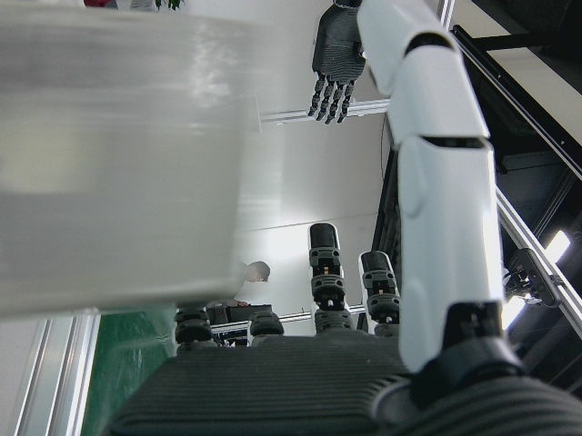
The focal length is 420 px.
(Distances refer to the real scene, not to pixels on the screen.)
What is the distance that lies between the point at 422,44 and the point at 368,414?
0.110m

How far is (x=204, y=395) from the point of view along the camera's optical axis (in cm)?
9.9

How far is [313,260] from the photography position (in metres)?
0.239

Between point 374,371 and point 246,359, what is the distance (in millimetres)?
33

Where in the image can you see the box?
(118, 153)

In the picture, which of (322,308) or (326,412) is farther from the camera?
(322,308)

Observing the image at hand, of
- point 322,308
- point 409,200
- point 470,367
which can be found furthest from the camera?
point 322,308

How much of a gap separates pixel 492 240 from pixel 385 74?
71 mm

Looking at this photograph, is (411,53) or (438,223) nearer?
(438,223)

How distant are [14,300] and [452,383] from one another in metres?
0.194

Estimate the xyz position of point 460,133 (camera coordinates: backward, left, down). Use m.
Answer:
(-0.113, -0.045, -0.023)

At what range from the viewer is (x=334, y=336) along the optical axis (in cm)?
13.3

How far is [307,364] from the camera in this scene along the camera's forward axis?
10.7cm

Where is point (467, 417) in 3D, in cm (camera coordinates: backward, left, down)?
(-8.3, -3.4, 3.9)

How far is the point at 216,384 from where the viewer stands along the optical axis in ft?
0.335

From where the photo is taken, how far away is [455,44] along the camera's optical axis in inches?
5.09

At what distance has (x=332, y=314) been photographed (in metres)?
0.206

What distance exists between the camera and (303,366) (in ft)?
0.351
